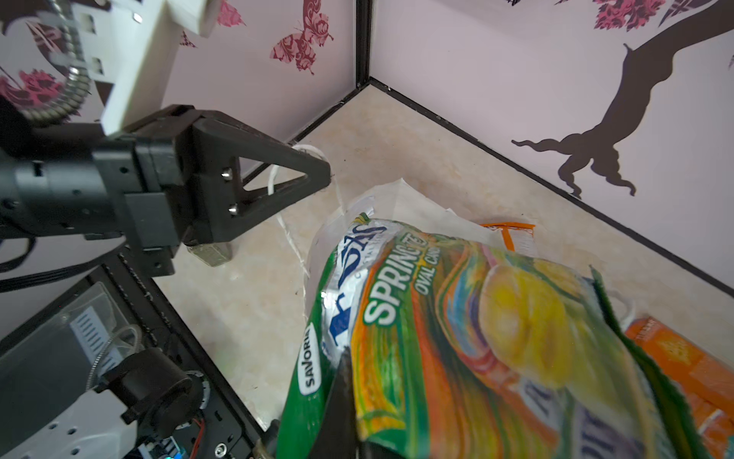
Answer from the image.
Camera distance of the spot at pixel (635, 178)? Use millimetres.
520 millimetres
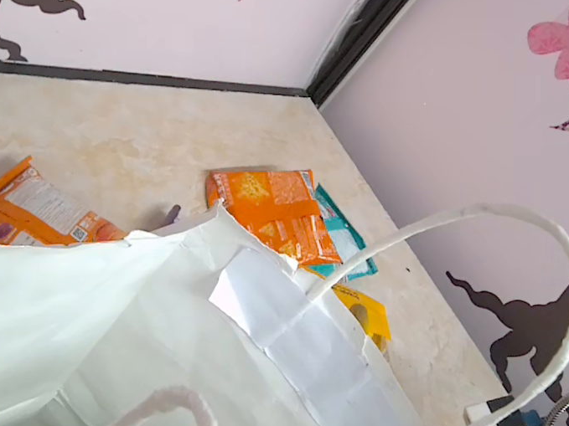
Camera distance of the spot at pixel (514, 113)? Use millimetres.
848 millimetres
